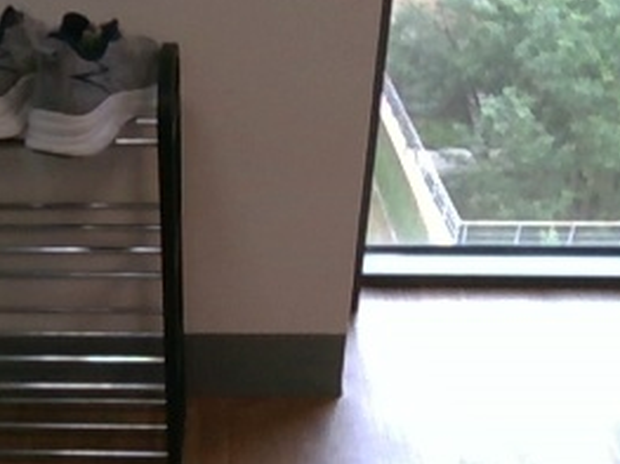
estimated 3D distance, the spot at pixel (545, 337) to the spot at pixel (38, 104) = 3 ft.
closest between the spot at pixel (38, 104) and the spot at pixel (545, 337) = The spot at pixel (38, 104).
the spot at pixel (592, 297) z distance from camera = 6 ft.
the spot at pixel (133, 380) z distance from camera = 4 ft.
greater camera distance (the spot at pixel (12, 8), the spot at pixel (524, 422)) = The spot at pixel (524, 422).
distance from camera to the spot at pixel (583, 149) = 5 ft.
